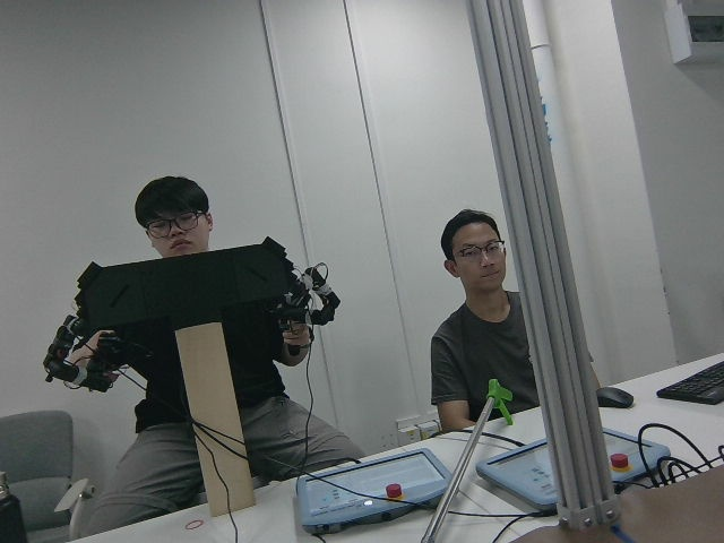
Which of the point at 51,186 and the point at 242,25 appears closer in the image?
the point at 51,186

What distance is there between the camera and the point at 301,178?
2.36 metres

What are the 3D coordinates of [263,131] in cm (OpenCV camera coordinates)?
(-44.1, -63.4, 234.5)

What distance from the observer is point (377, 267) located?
241.2cm

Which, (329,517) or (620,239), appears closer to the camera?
(329,517)

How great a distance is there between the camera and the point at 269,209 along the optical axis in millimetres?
2330

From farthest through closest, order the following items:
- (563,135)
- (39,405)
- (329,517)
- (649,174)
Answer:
1. (563,135)
2. (649,174)
3. (39,405)
4. (329,517)

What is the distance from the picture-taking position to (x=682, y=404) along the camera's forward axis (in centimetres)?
122.9

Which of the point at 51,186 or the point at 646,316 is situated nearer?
the point at 51,186

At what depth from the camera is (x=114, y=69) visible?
2205 millimetres

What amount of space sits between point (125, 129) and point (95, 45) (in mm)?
372

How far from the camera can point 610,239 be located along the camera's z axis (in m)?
2.45

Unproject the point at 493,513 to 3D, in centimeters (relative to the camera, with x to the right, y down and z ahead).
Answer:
(21.7, 39.3, 86.2)

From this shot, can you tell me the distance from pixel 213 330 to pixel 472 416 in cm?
86.1

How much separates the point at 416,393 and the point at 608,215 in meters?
1.22

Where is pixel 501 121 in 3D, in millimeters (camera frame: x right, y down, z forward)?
(159, -174, 599)

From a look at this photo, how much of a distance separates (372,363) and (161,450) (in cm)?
120.0

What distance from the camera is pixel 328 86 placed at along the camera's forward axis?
95.37 inches

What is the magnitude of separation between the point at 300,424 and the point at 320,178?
1.29 meters

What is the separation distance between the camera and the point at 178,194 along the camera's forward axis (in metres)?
1.56

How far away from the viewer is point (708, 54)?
7.742 feet

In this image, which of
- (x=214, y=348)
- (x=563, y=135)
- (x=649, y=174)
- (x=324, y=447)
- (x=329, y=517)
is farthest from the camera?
(x=563, y=135)

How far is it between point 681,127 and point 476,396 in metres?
1.70
